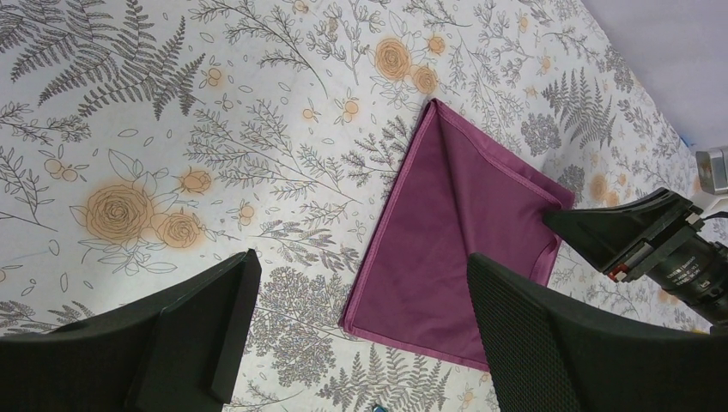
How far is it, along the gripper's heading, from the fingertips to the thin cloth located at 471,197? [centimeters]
Something like 18.9 centimeters.
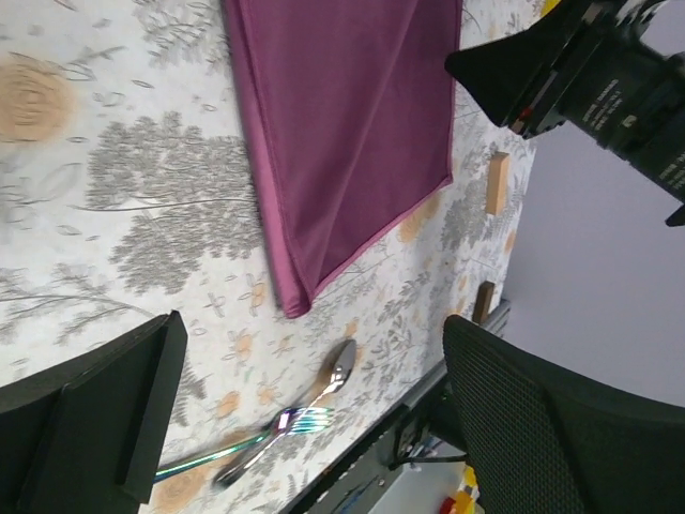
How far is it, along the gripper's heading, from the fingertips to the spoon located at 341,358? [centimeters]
Something like 11.1 centimeters.
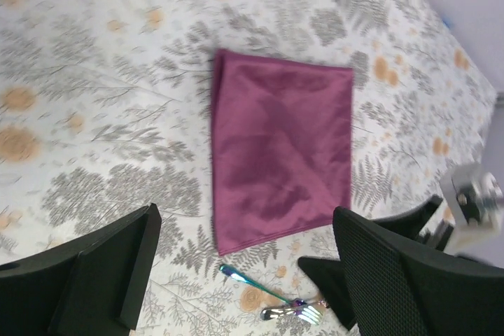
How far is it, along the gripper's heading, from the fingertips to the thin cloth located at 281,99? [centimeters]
Something like 24.4 centimeters.
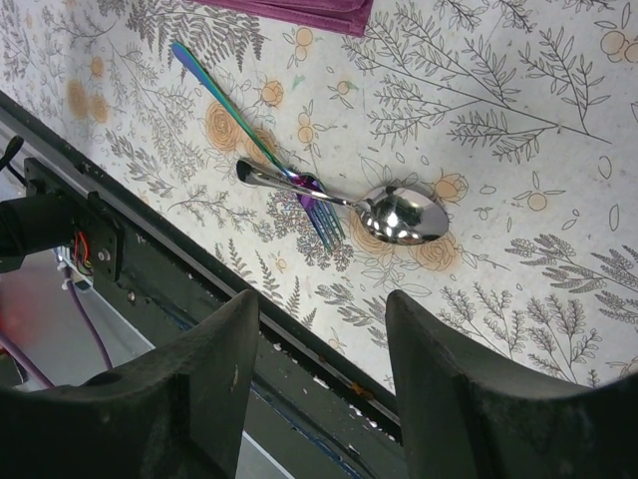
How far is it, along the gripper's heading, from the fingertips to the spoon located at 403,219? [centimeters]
Something like 9.7 centimeters.
